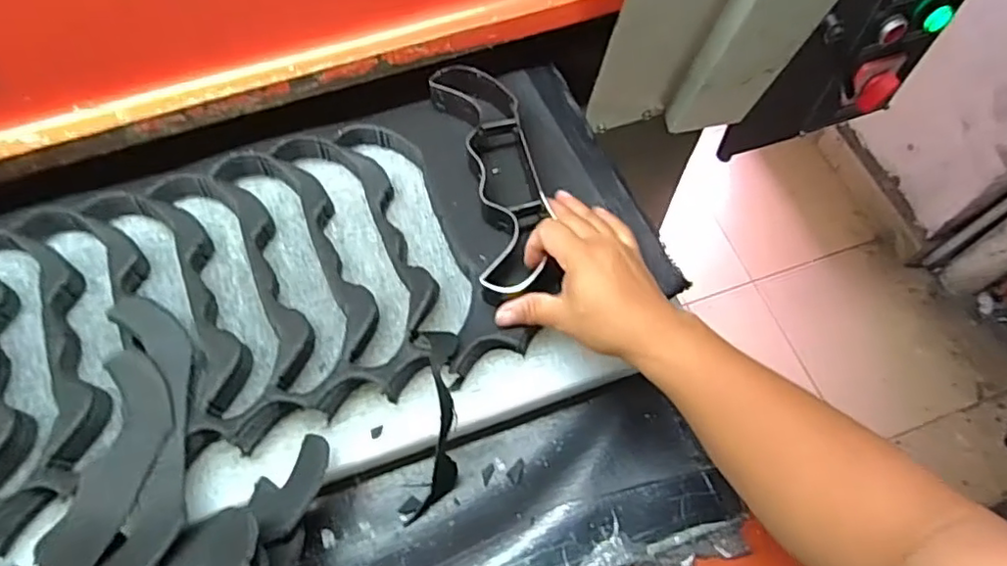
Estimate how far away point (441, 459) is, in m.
0.460
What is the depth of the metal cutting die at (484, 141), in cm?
51.7
